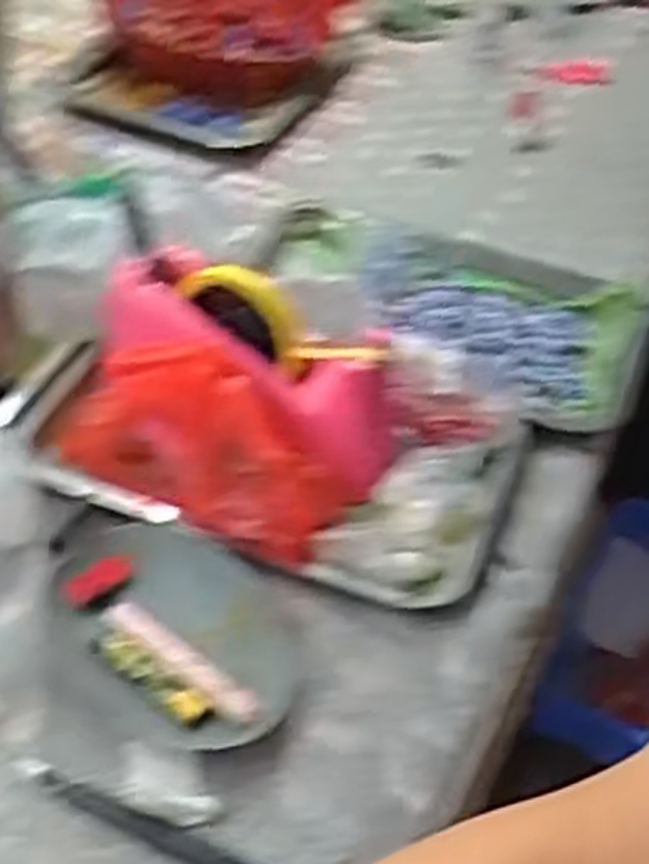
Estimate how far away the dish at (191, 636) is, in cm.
70.9
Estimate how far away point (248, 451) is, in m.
0.722
